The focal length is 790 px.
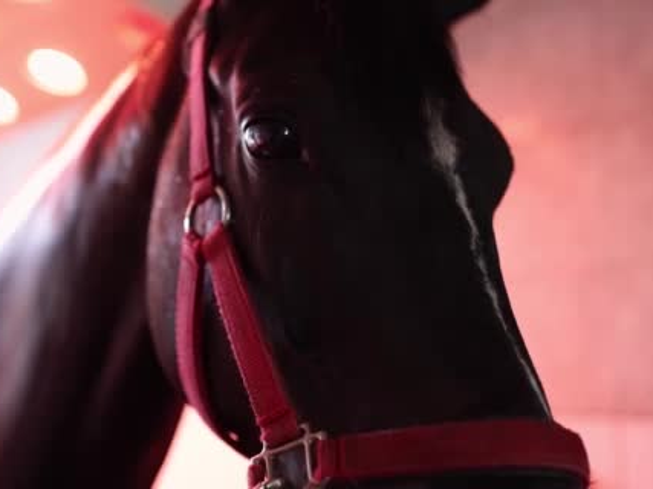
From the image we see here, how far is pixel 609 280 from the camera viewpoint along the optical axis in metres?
1.06

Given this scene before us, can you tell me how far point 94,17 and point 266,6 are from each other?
99cm

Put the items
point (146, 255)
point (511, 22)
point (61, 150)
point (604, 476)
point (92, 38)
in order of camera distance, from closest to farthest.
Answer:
1. point (146, 255)
2. point (61, 150)
3. point (604, 476)
4. point (511, 22)
5. point (92, 38)

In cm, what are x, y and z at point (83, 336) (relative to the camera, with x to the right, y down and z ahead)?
(-19, 7, 60)

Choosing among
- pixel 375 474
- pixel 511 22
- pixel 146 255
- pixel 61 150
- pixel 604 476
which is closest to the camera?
pixel 375 474

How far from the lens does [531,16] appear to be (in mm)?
1207

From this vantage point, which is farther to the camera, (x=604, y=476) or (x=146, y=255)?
(x=604, y=476)

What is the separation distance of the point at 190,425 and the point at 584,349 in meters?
0.85

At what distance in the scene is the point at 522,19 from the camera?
1219 millimetres

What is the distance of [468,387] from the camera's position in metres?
0.43

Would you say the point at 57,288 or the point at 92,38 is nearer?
the point at 57,288

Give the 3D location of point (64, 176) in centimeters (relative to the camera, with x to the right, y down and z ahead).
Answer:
(-22, -6, 67)

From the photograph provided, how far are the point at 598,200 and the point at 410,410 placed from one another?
2.45ft

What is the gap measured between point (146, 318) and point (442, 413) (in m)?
0.25

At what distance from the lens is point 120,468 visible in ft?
2.04

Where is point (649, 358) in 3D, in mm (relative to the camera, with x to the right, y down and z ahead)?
(407, 144, 1012)

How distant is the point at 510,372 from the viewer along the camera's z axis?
438 mm

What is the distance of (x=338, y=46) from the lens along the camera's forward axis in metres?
0.51

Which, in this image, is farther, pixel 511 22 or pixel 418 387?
pixel 511 22

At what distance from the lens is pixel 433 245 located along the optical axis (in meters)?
0.46

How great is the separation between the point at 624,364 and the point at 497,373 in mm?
675

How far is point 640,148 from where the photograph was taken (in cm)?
106

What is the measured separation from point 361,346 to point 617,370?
70 cm
